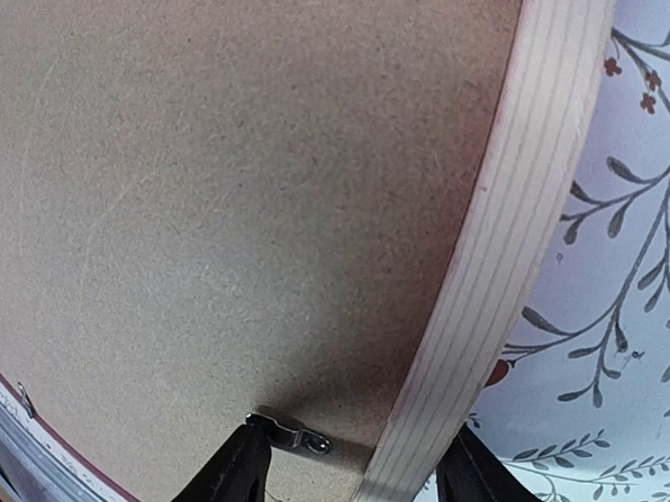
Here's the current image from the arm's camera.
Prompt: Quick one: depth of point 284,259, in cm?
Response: 8.5 centimeters.

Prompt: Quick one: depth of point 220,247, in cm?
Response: 8.9 centimeters.

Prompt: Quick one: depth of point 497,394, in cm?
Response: 8.6 centimeters.

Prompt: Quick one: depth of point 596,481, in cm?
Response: 8.3 centimeters.

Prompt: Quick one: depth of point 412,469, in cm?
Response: 8.0 centimeters.

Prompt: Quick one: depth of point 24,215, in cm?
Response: 11.5 centimeters.

